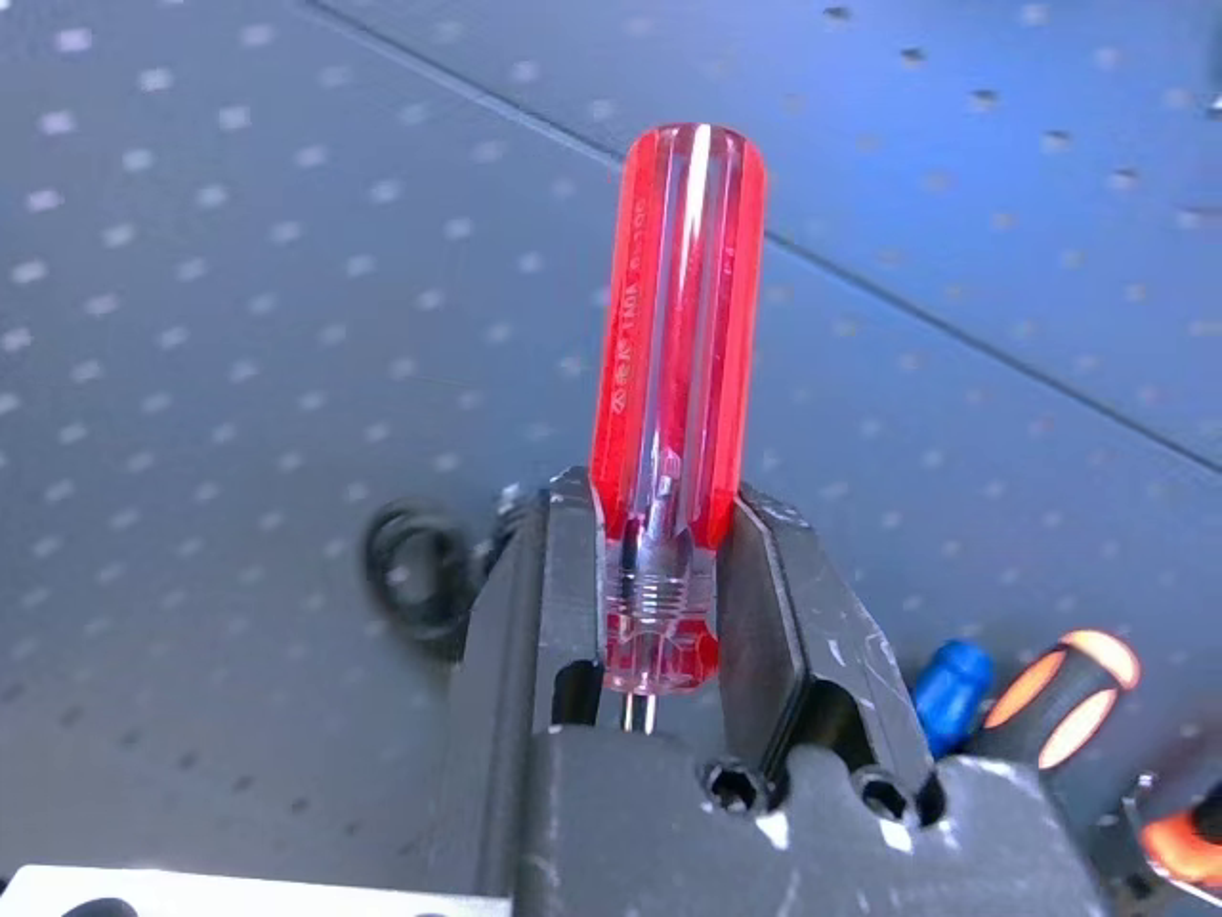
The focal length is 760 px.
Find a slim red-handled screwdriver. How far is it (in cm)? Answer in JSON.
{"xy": [678, 342], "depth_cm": 11.8}
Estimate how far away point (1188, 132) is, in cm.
21.8
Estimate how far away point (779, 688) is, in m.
0.08
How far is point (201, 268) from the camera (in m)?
0.24
